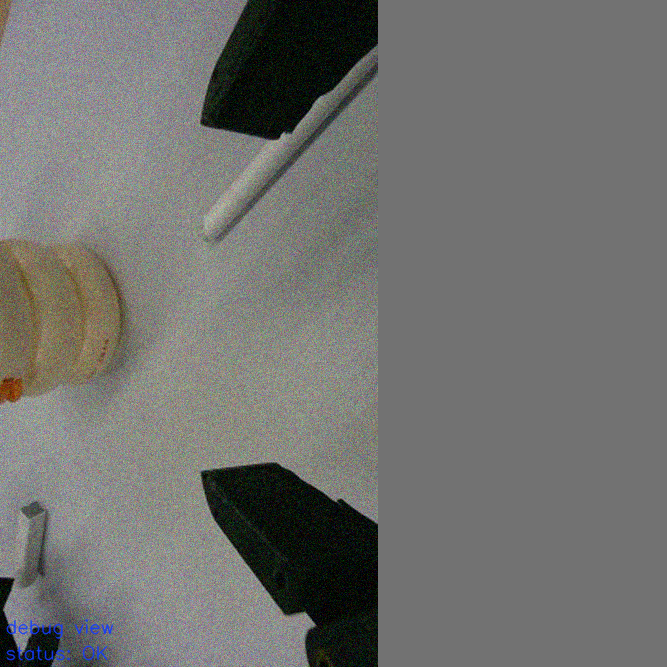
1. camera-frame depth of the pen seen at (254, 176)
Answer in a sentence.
The z-distance from the camera to the pen seen at (254, 176) is 166 millimeters.
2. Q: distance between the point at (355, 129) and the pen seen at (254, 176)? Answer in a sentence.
A string stretched from the point at (355, 129) to the pen seen at (254, 176) would measure 46 millimeters.
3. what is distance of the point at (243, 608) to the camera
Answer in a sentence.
Relative to the camera, the point at (243, 608) sits at a depth of 209 millimeters.
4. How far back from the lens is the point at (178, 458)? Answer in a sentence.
From where the picture was taken, the point at (178, 458) is about 226 millimeters away.
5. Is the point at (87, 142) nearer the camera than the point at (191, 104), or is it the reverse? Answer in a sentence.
In the depth comparison of the point at (87, 142) and the point at (191, 104), the closer one is the point at (191, 104).
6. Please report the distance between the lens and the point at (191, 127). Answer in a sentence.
The point at (191, 127) has a depth from the camera of 191 millimeters.
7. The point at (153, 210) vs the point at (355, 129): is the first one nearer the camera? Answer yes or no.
No
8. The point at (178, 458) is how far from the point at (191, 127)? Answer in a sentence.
From the point at (191, 127) to the point at (178, 458) it is 202 millimeters.
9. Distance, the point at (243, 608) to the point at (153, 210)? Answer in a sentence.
Measured in 3D, the distance from the point at (243, 608) to the point at (153, 210) is 253 millimeters.
